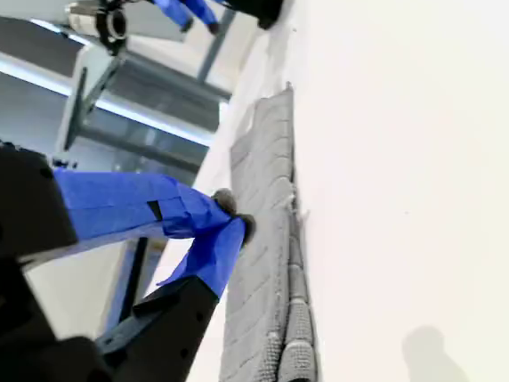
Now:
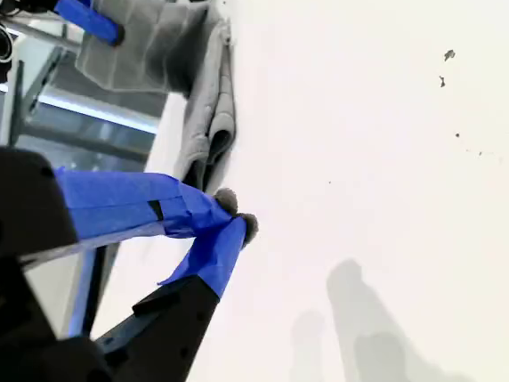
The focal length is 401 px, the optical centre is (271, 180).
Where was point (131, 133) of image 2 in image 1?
[174, 140]
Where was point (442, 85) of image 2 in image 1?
out of view
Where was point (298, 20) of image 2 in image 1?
[374, 53]
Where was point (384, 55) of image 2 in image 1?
[471, 97]
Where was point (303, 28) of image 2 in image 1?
[379, 61]
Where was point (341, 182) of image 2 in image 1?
[419, 215]
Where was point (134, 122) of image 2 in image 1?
[178, 130]
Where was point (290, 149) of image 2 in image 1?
[362, 176]
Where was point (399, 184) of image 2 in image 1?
[486, 224]
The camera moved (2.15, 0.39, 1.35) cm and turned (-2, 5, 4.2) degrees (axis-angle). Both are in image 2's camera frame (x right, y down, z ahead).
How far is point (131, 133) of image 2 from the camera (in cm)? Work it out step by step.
In image 1: (174, 140)
Lens distortion: small
With the camera's turn undone = (174, 140) rotated by (2, -5, -4.2) degrees = (132, 133)
Parallax in x = 132 - 131 = 1 px, too small to triangulate
Depth by eye ≈ 265.7 cm
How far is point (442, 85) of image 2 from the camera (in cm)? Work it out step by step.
In image 1: out of view, so can't triangulate
Depth by eye ≈ 13.5 cm
